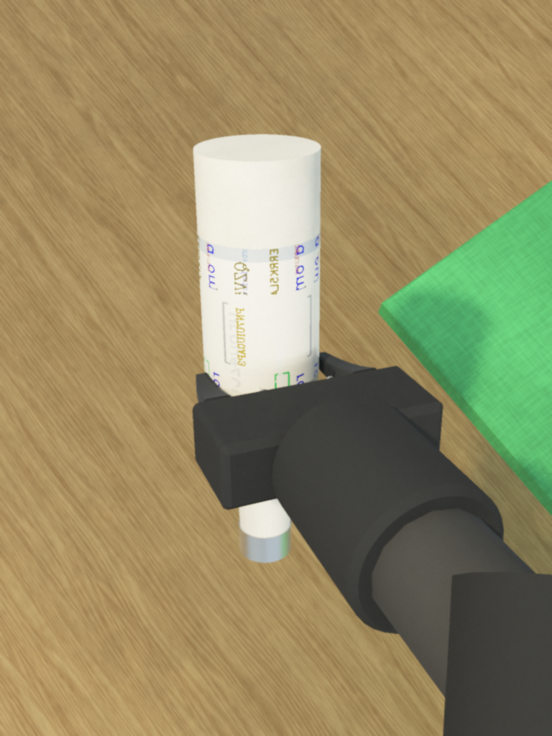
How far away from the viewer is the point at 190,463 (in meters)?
1.73

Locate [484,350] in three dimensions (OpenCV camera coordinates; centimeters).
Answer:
(20.3, -1.7, 86.4)

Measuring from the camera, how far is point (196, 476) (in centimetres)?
171.7

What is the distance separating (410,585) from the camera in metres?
0.29

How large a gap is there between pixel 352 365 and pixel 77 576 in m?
1.32

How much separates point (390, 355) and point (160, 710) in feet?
2.65

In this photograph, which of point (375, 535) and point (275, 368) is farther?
point (275, 368)

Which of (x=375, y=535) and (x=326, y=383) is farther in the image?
(x=326, y=383)

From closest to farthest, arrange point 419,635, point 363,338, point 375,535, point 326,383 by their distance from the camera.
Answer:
point 419,635
point 375,535
point 326,383
point 363,338

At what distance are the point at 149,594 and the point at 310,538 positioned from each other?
1.37 metres

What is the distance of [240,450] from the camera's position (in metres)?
0.37

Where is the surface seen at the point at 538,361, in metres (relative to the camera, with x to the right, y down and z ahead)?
(0.256, -0.006, 0.863)

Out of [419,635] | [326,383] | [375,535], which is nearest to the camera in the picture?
[419,635]

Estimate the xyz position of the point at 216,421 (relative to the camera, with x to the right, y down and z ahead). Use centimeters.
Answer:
(-2.6, 2.3, 38.3)

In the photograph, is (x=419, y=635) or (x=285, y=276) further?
(x=285, y=276)

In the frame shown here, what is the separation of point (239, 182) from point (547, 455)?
0.54m

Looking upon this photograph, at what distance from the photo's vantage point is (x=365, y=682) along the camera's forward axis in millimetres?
1611

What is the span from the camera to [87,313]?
181.4cm

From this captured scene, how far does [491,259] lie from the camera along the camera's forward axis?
2.940 ft

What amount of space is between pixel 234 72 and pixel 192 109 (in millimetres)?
138

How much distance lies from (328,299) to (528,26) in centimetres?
86.1

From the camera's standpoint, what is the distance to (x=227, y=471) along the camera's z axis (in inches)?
14.50

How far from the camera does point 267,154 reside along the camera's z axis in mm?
403
